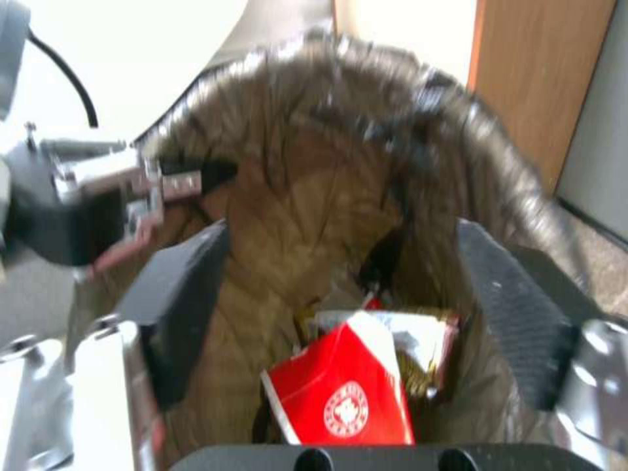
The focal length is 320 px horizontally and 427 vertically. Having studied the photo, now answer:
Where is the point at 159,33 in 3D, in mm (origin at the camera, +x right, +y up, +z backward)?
(-259, 256, -534)

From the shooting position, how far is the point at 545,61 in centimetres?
46.1

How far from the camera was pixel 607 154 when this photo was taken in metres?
0.583

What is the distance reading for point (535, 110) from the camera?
0.500 metres

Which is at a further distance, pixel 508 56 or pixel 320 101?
pixel 508 56

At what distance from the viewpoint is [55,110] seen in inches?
20.66

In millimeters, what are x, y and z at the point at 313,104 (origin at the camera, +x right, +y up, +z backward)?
(-1, 70, -226)

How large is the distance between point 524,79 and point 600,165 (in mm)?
291

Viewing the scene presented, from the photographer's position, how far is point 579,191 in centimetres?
65.3

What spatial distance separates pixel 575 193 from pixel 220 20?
0.746m

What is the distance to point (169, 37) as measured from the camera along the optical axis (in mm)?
538

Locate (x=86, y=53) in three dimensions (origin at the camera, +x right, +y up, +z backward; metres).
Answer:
(-0.367, 0.221, -0.511)

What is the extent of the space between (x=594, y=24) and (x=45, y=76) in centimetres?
84.8

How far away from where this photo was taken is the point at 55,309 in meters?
0.695

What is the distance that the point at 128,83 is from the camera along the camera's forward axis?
21.45 inches

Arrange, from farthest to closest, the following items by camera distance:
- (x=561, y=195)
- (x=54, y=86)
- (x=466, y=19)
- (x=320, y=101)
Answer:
(x=561, y=195)
(x=54, y=86)
(x=466, y=19)
(x=320, y=101)

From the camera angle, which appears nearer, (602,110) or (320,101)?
(320,101)

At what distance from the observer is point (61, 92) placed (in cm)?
52.1

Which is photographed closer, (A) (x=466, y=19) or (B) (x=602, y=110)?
(A) (x=466, y=19)

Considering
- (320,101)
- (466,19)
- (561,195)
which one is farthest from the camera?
(561,195)

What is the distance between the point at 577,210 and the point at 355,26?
1.804 feet

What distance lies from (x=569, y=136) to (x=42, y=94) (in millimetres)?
912

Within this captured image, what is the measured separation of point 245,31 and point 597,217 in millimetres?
759
